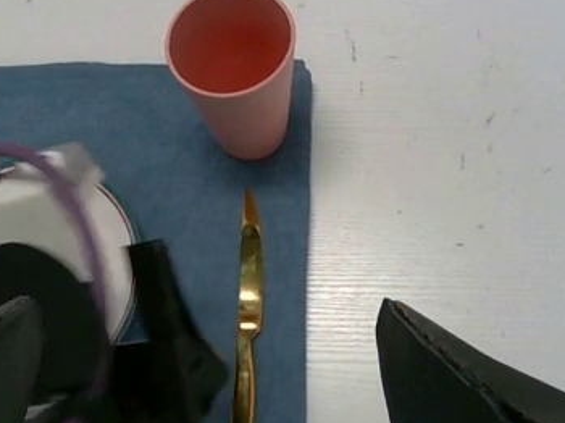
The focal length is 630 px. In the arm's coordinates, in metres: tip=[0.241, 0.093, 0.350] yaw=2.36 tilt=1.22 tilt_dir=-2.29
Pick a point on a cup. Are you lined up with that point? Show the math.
Cup: pixel (231, 67)
Spot straight below the gripper: (302, 412)
Offset right in the image ≈ -0.044 m
Offset up in the image ≈ 0.255 m
Image right, in the arm's axes = (cos(yaw), sin(yaw)) = (cos(2.36), sin(2.36)) = (-0.710, 0.704)
Image up, in the arm's axes = (-sin(yaw), cos(yaw)) = (-0.704, -0.710)
Move = offset right × image right + offset up × image up = -0.044 × (-0.710, 0.704) + 0.255 × (-0.704, -0.710) = (-0.148, -0.212) m
Goal = tip + move = (0.241, 0.093) + (-0.148, -0.212) = (0.093, -0.119) m
Length of the move = √((-0.148)² + (-0.212)²) = 0.259 m
Lined up (within 0.02 m)? 0.259 ≥ 0.02, so no
